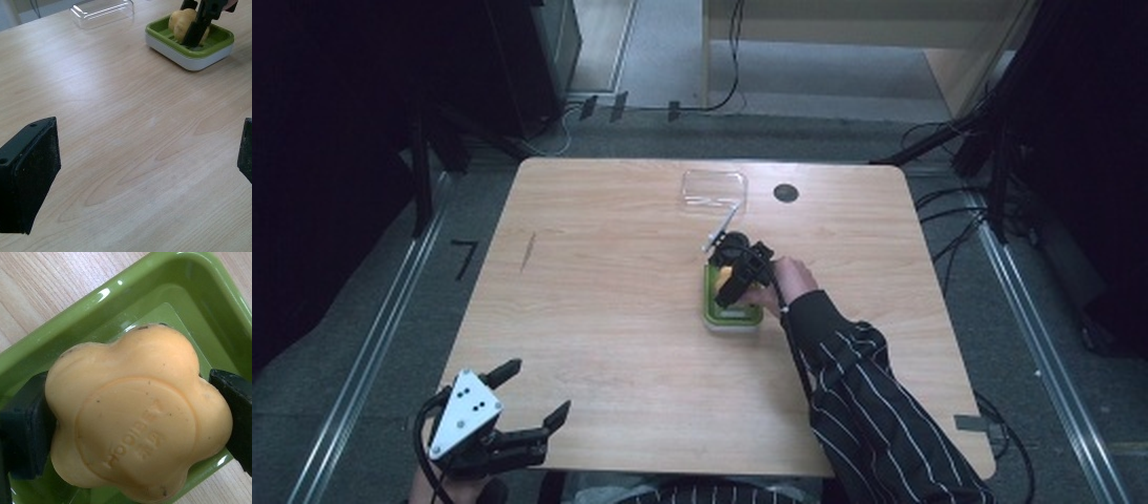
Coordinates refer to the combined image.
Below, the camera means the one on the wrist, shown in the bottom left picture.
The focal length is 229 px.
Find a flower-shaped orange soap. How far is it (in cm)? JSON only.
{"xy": [138, 414], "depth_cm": 6.0}
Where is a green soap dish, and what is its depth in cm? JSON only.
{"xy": [235, 315], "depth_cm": 9.5}
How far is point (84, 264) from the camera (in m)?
0.126
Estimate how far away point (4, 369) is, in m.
0.090
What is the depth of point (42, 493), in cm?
11.6
